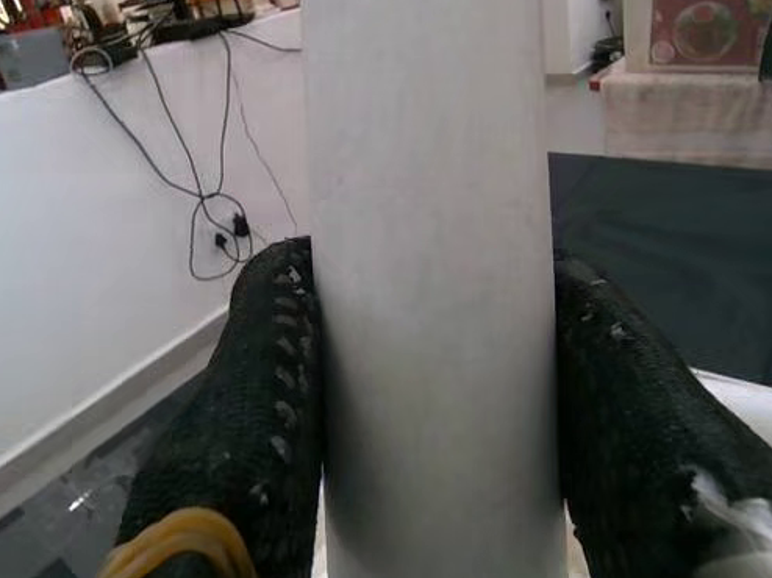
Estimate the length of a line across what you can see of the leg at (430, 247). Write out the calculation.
Real span: about 3.0 cm
Edge pixels: (314, 253), (551, 242)
Apparent span = sqrt((551 - 314)^2 + (253 - 242)^2) = 237 px
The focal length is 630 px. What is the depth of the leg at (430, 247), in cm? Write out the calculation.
Depth = focal length * real span / apparent span = 630 * 3.0 / 237 = 8.0 cm
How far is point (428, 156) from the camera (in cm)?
7.2
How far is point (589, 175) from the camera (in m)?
0.684
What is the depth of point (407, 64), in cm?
7.1
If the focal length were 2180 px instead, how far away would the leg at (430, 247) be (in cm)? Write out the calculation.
Depth = focal length * real span / apparent span = 2180 * 3.0 / 237 = 27.6 cm
